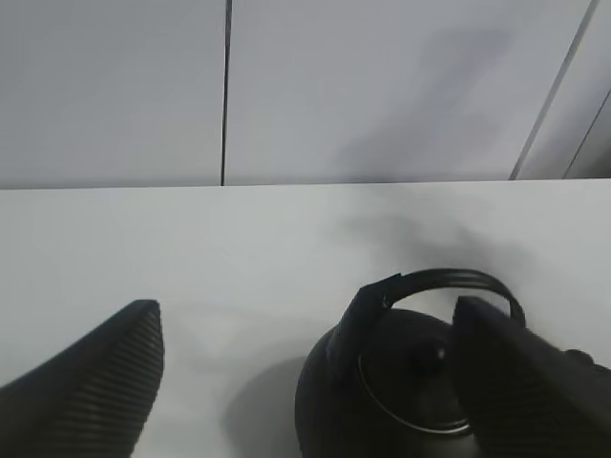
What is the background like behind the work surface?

There are plain, pale grey panels with narrow gaps between them.

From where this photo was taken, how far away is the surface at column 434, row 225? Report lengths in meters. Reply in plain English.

The photo places the surface at column 434, row 225 at a depth of 0.550 meters.

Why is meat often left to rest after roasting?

Resting helps the meat keep more of its juices when it is cut.

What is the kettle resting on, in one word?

Table

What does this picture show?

A black kettle with a handle and a knobbed lid stands on a plain white surface, with dark, blurry gripper fingers on either side.

